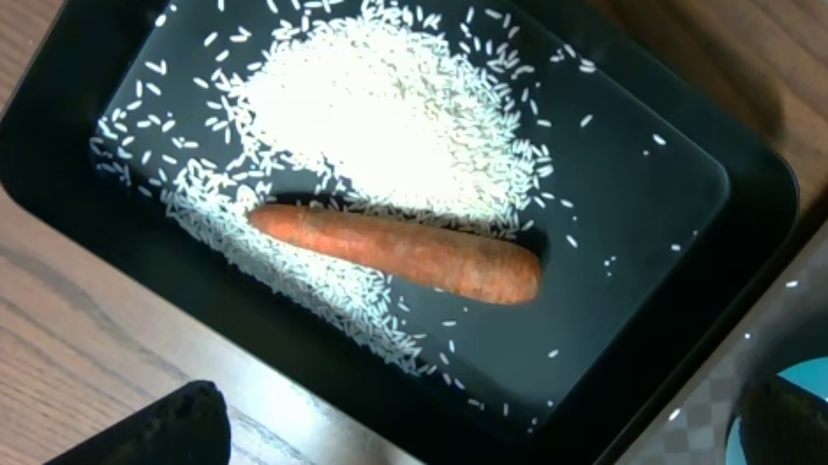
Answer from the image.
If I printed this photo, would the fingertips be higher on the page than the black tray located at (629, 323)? No.
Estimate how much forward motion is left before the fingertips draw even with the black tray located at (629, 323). ~0.147 m.
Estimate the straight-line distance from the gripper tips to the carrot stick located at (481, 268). ~0.146 m.
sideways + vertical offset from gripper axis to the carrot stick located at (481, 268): Right: 0.001 m, down: 0.057 m.
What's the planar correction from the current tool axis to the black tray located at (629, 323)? Right: 0.071 m, down: 0.095 m.
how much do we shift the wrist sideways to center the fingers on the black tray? Right: 0.071 m.
